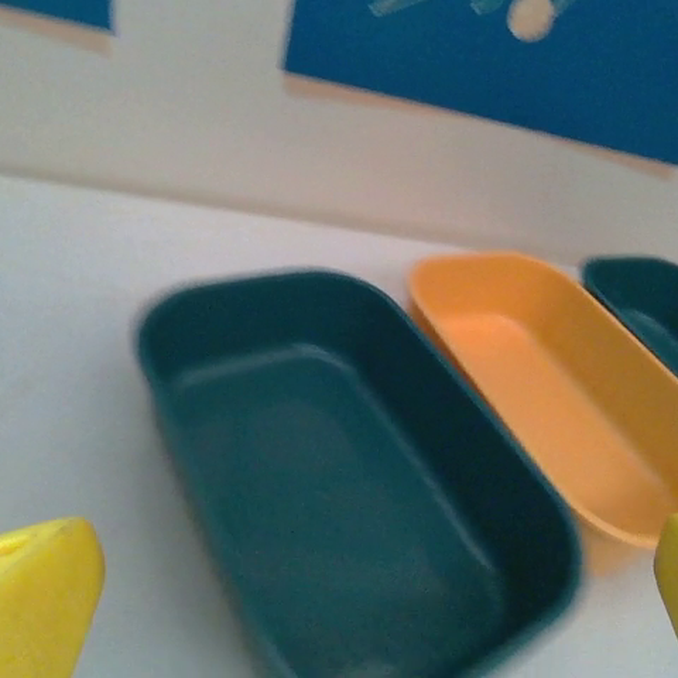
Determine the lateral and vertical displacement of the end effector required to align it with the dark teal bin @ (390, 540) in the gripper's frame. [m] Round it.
0.01 m to the right and 0.16 m down
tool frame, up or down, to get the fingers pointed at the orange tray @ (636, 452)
Down
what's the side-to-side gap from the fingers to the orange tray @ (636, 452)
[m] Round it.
0.19 m to the right
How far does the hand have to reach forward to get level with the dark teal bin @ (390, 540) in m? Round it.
Approx. 0.16 m
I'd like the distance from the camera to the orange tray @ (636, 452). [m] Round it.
Approx. 0.41 m
